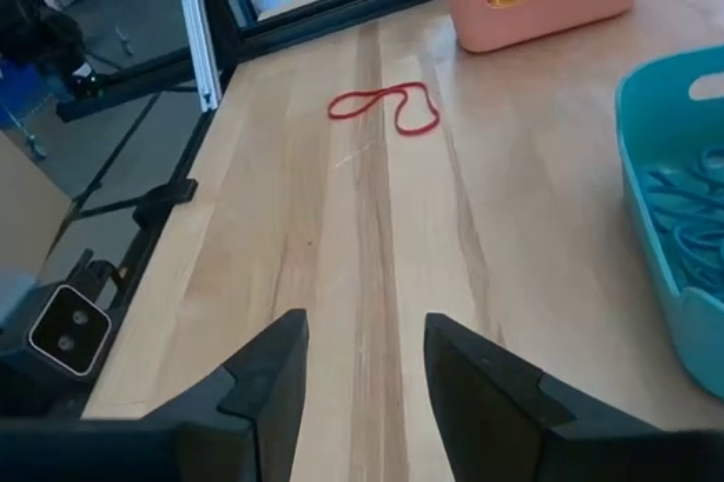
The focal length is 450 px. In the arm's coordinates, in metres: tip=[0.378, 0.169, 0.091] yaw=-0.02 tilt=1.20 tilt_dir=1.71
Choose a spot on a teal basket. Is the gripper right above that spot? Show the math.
Teal basket: at (670, 124)
Spot straight below the gripper: (449, 473)
Gap right in the image ≈ 0.137 m
Gap up in the image ≈ 0.130 m
Image right, in the arm's axes = (cos(yaw), sin(yaw)) = (cos(-0.02), sin(-0.02)) = (1.000, -0.020)
Image up, in the arm's axes = (-sin(yaw), cos(yaw)) = (0.020, 1.000)
Move = gap right × image right + gap up × image up = 0.137 × (1.000, -0.020) + 0.130 × (0.020, 1.000) = (0.140, 0.127) m
Target = tip + move = (0.378, 0.169) + (0.140, 0.127) = (0.518, 0.296) m
Length of the move = √(0.140² + 0.127²) = 0.189 m
Lined up (within 0.02 m)? 0.189 ≥ 0.02, so no
